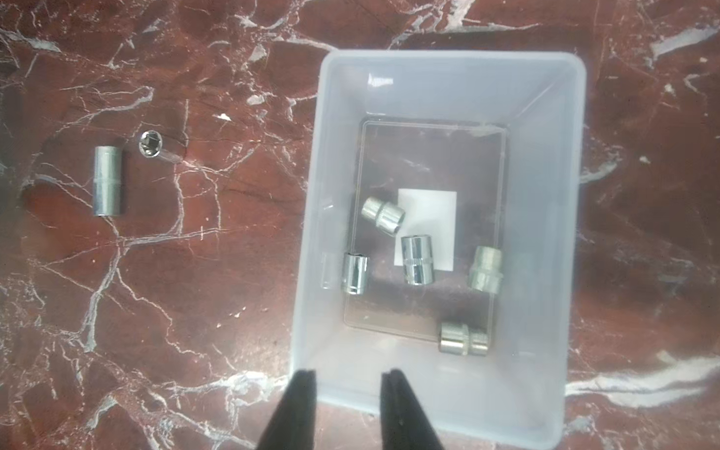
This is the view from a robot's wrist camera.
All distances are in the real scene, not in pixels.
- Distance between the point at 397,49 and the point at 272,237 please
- Roughly 145 millimeters.
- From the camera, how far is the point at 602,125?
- Roughly 198 millimeters.
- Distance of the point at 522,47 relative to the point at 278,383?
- Roughly 254 millimeters.
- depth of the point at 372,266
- Roughly 215 millimeters.
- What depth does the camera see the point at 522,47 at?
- Roughly 203 millimeters.
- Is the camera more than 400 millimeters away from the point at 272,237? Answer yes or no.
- No.
